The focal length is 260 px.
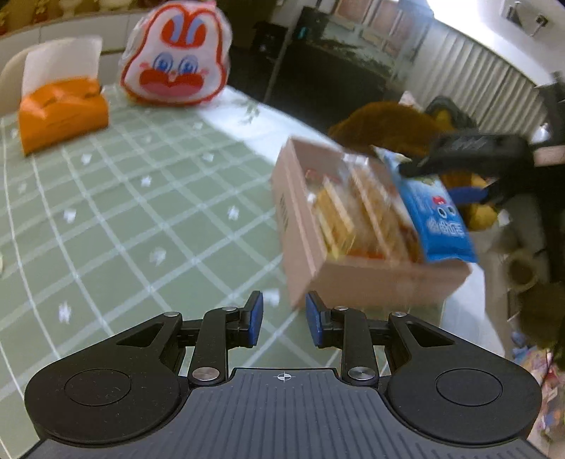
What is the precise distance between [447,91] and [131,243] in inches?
190.73

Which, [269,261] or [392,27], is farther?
[392,27]

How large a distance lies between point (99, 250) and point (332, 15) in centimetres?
251.1

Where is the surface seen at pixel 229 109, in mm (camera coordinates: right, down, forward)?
(-108, -249, 482)

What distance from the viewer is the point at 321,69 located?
183.1 centimetres

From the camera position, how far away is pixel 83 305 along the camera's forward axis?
6.22 inches

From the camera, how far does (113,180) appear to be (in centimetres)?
25.8

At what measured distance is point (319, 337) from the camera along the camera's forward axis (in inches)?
3.89

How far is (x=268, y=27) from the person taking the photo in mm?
1777

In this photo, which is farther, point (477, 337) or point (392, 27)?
point (392, 27)

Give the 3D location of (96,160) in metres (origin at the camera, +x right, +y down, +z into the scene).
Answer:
(-0.242, -0.096, 0.271)

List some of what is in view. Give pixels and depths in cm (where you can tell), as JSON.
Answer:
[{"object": "packet", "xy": [438, 219]}, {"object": "green checked cloth", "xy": [141, 212], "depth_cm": 24.3}]

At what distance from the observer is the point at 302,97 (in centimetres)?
206.1

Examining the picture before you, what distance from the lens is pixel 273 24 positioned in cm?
174.8

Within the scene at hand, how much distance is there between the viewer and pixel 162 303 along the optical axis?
0.188 meters

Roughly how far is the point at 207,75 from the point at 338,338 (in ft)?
1.611

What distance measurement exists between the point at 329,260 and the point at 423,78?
482.5 cm

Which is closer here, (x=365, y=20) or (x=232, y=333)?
(x=232, y=333)
